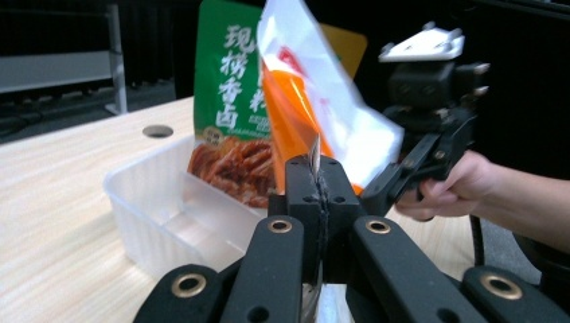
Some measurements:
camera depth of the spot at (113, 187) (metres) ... 0.25
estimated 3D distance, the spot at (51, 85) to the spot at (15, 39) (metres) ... 0.27
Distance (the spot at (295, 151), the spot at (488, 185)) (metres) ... 0.22
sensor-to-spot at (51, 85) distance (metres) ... 1.52
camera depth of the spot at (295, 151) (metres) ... 0.13
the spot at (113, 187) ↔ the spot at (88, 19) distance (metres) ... 1.99
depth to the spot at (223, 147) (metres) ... 0.32
